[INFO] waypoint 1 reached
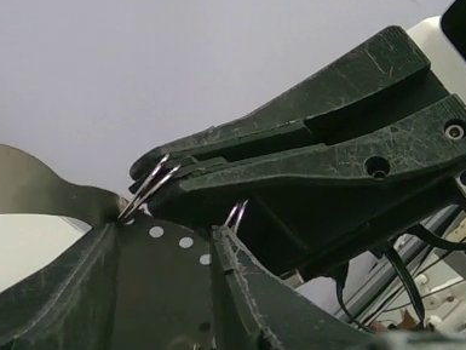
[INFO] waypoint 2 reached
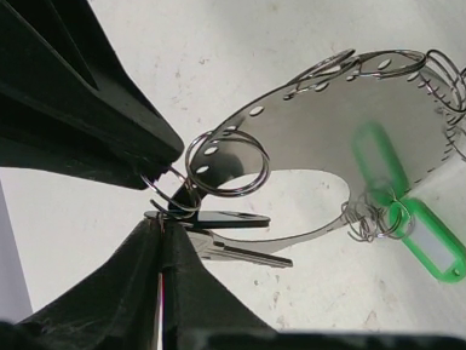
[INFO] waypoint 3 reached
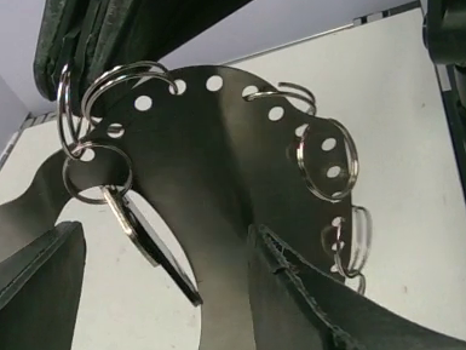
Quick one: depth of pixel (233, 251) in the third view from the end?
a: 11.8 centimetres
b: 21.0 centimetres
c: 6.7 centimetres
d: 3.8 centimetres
a

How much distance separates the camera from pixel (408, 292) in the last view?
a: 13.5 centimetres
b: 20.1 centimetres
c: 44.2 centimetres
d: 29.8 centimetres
c

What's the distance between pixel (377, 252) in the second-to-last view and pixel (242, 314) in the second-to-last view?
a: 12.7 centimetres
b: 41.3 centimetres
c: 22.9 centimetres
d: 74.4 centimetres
c

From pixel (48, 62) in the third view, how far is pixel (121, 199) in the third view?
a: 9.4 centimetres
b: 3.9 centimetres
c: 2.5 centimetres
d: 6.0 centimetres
b

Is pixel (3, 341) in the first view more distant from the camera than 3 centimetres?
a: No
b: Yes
b

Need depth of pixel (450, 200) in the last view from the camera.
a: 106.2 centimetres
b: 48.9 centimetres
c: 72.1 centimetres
b

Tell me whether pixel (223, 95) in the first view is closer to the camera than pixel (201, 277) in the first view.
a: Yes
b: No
b

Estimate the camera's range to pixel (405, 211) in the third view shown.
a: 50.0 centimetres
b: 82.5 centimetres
a

